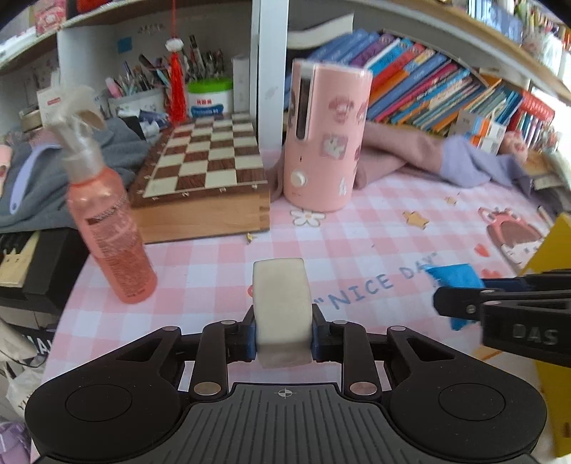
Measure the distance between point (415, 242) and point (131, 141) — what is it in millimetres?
392

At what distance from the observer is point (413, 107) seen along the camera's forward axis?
0.46m

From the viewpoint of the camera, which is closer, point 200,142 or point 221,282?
point 221,282

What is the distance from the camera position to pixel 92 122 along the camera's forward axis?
4.72 inches

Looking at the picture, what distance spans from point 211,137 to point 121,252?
0.769 ft

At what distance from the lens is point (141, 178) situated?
25.5 cm

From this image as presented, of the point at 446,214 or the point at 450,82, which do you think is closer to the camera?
the point at 446,214

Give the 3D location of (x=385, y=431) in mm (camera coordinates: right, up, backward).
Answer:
(21, -39, -44)

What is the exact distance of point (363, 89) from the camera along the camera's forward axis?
0.21 meters

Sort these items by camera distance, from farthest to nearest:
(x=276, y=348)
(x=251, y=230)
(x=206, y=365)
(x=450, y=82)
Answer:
(x=450, y=82) > (x=251, y=230) > (x=276, y=348) > (x=206, y=365)

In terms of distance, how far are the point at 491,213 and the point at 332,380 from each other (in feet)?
1.27

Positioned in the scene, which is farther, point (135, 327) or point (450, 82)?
point (450, 82)

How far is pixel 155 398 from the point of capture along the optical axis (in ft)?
0.17

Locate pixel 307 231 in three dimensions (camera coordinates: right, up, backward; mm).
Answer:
(21, 16, -277)

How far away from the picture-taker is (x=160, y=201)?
22.6cm

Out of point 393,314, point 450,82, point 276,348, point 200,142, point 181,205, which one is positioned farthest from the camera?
point 450,82

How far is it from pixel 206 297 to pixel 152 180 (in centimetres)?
14.2

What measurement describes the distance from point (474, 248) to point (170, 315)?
1.135 ft

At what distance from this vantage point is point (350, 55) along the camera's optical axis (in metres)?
0.39

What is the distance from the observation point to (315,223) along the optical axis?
28.7 centimetres

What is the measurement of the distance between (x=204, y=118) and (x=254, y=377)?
1.333 feet

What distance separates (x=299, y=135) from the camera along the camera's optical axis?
24.5 cm

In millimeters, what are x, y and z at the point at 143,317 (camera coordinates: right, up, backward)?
(-117, -58, -189)
